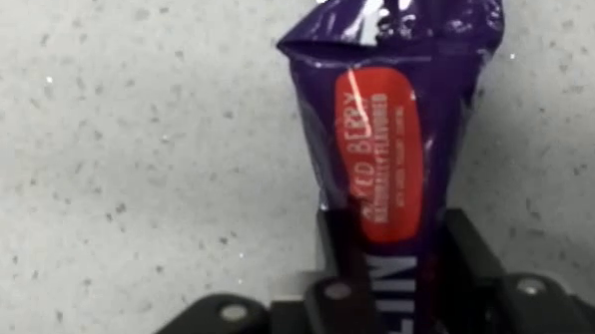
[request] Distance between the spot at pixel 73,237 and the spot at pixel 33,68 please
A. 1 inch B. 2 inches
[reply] B
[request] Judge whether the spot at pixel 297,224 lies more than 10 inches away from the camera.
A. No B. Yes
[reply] A
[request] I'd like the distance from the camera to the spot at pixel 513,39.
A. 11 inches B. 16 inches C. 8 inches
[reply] C
